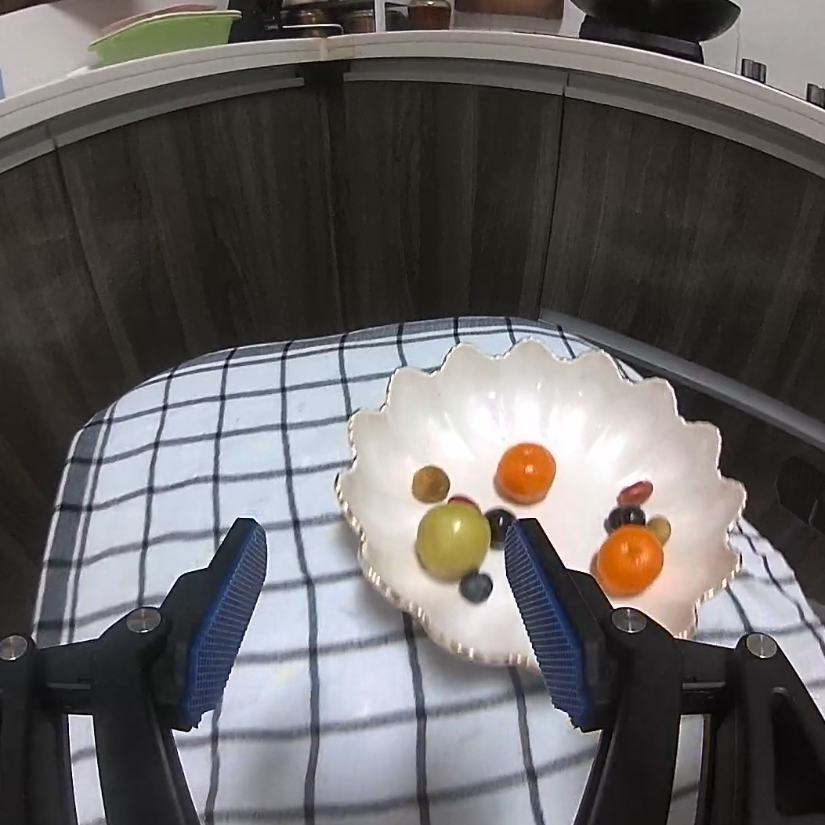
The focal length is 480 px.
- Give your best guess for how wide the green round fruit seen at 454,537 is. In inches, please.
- 1.8 inches
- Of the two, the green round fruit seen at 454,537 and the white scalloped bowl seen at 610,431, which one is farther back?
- the white scalloped bowl
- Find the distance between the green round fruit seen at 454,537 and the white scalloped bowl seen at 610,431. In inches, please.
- 7.2 inches
